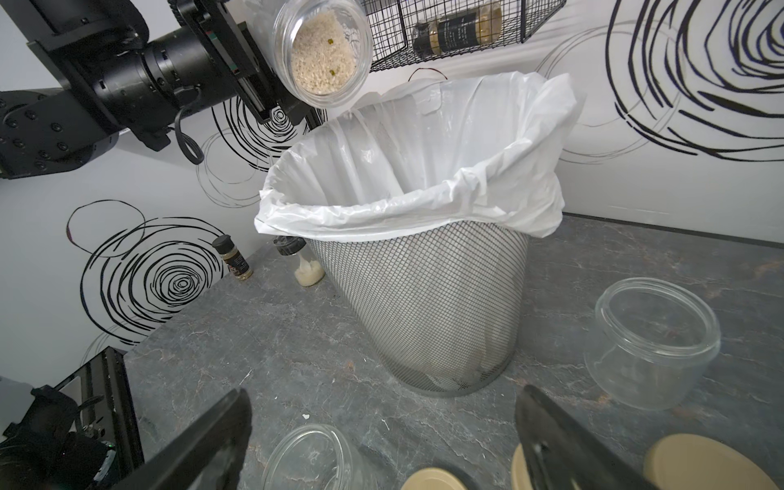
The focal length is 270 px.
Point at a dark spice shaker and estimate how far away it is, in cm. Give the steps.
Position in the image: (232, 257)
Edge pixels: (218, 237), (247, 278)
Size in the image = √((247 - 218)² + (278 - 237)²) = 50 px
Real size ≈ 11.2 cm
Depth = focal length × real size / size in the image = 270 × 11.2 / 50 = 60.5 cm
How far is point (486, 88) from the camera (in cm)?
29.4
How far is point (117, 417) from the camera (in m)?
0.470
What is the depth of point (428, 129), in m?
0.348
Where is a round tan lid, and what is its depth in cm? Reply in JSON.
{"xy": [690, 462], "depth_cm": 23.6}
